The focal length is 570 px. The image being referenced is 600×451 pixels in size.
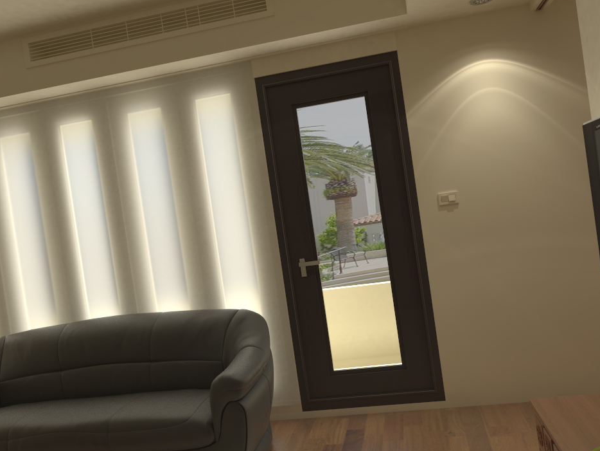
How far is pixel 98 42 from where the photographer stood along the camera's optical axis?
417 cm

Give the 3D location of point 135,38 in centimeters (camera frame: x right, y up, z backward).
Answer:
(-119, 135, -412)

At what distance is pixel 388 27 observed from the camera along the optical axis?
150 inches

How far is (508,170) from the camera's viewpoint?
3.78 metres

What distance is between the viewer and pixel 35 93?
162 inches

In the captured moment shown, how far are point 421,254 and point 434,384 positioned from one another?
900 mm

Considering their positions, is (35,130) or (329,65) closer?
(329,65)

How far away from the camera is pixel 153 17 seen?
390 centimetres

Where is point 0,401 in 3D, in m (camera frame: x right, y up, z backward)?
(-2.13, -1.25, -4.03)

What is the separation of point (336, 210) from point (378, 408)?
1.42 m

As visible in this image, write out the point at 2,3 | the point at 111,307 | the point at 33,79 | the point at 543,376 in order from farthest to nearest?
the point at 111,307 → the point at 33,79 → the point at 543,376 → the point at 2,3

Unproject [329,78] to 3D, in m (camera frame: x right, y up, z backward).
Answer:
(0.20, 1.02, -3.99)

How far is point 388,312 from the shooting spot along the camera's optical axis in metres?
4.02

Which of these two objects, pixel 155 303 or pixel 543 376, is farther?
pixel 155 303

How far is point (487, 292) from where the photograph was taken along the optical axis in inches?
151

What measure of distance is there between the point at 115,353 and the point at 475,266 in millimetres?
2509

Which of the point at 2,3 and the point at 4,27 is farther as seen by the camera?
the point at 4,27

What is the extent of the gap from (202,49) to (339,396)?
2589 millimetres

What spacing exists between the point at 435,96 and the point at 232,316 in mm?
2029

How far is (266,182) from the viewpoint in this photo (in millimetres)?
4060

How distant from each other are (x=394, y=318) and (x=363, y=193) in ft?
2.95

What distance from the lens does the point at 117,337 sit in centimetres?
389

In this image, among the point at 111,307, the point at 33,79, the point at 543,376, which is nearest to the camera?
the point at 543,376
